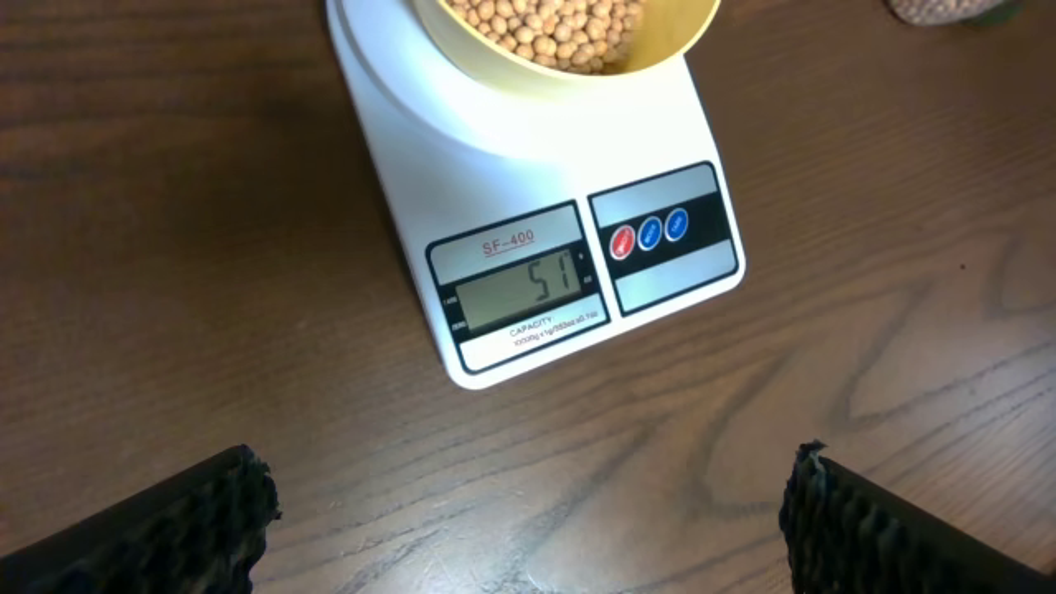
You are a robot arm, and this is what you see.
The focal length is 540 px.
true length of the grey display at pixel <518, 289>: 51mm
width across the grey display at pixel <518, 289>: 19mm
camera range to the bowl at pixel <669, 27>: 202mm
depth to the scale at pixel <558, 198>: 225mm
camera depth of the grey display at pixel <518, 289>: 220mm
